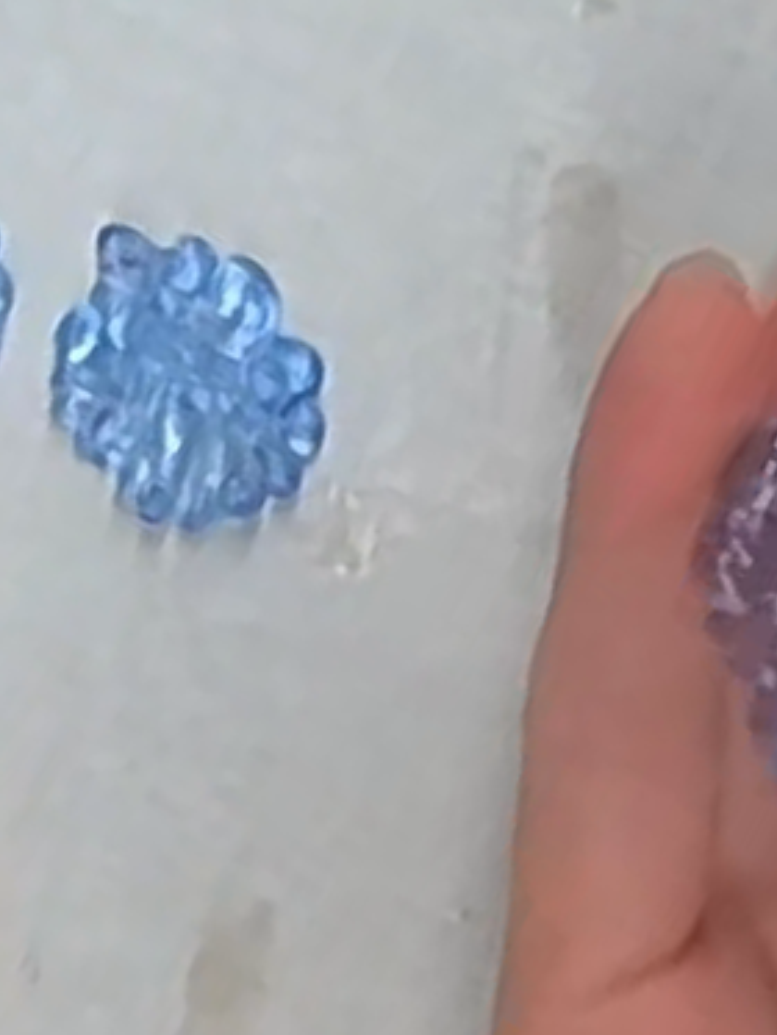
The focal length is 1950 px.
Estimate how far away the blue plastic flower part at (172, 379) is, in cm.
23.6
